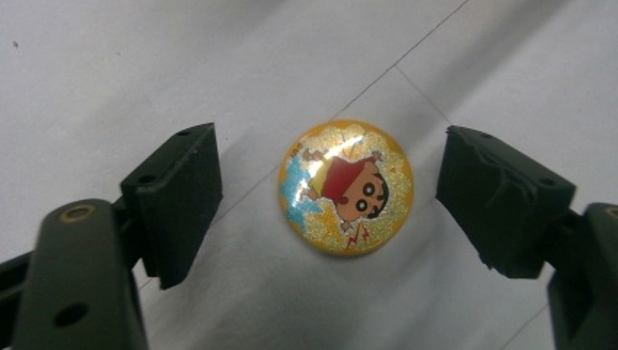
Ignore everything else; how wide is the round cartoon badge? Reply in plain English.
It measures about 4.3 cm.
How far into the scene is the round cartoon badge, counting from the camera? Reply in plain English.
The camera is 10.2 cm from the round cartoon badge.
